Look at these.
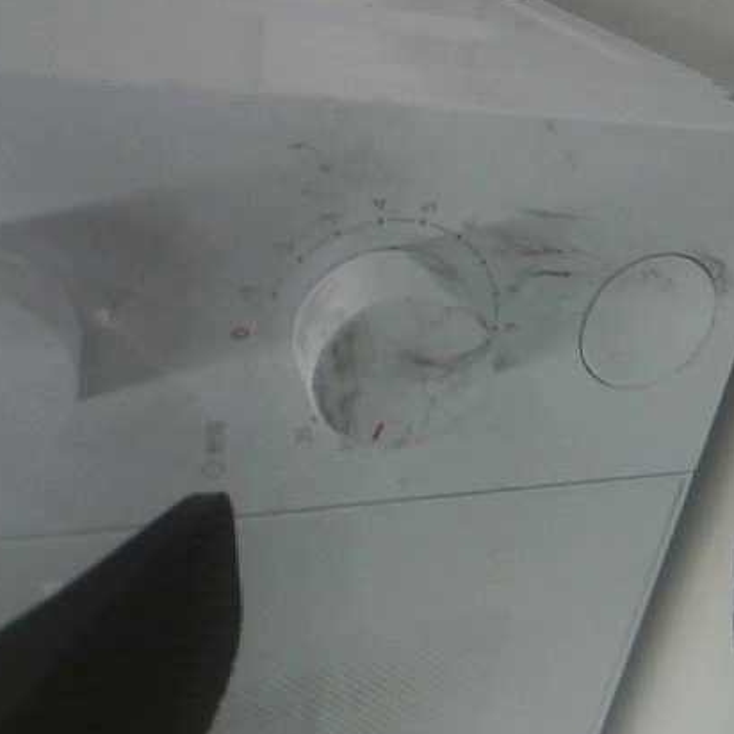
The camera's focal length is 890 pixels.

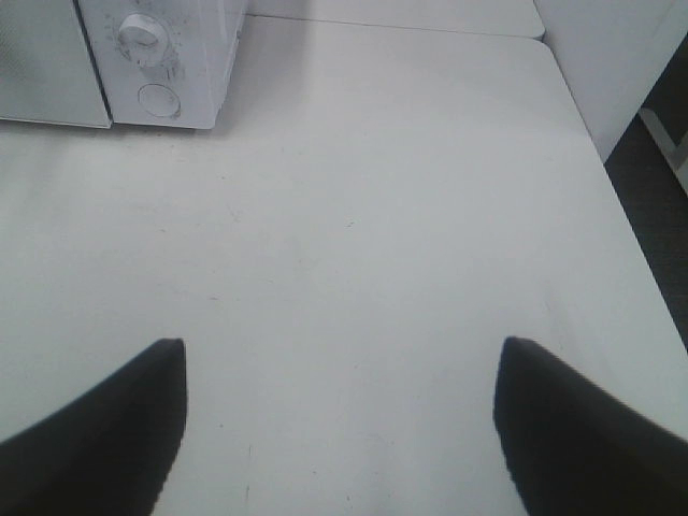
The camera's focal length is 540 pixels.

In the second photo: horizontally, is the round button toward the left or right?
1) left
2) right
1)
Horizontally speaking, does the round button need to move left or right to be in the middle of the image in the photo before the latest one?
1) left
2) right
1)
